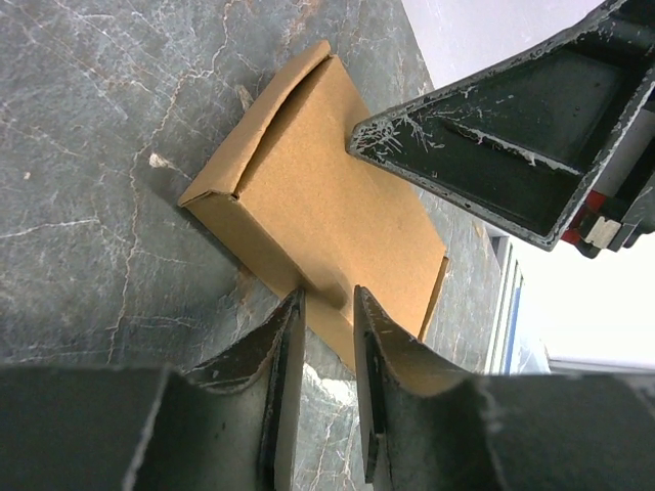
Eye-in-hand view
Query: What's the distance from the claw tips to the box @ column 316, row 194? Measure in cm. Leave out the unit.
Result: 3.9
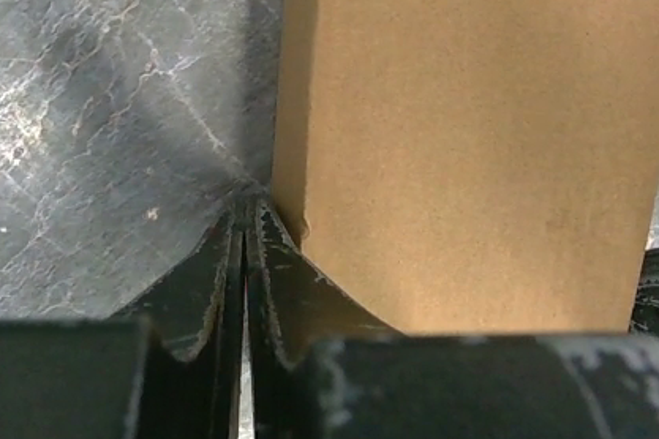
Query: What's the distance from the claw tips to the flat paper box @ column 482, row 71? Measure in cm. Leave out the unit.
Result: 6.3
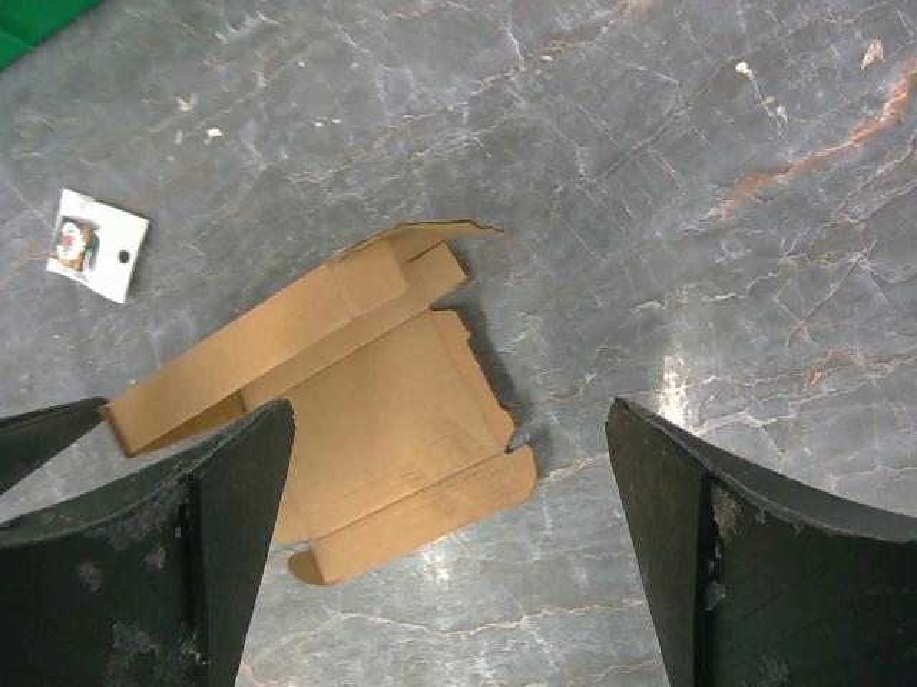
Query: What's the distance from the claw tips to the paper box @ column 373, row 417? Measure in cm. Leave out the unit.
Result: 15.5
